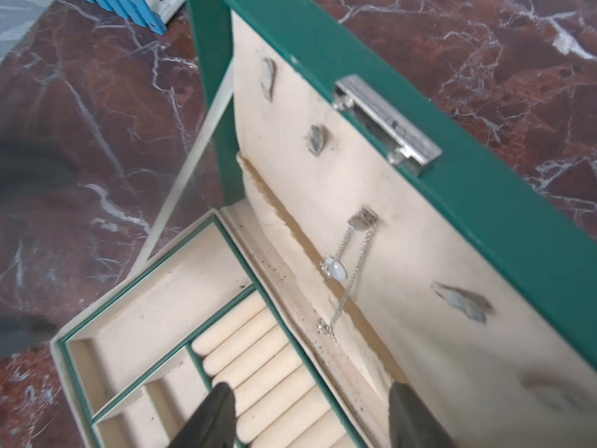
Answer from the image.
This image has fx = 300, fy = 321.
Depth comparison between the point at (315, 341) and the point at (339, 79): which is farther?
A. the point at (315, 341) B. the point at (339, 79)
A
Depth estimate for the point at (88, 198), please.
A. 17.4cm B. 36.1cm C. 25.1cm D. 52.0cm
B
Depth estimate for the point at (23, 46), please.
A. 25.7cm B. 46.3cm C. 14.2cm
B
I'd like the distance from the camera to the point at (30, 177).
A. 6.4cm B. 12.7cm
B
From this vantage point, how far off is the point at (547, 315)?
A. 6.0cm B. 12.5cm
A
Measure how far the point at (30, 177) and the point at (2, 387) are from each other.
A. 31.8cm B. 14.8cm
A
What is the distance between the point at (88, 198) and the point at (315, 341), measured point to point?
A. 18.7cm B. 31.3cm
B
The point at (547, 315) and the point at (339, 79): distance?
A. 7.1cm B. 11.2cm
A
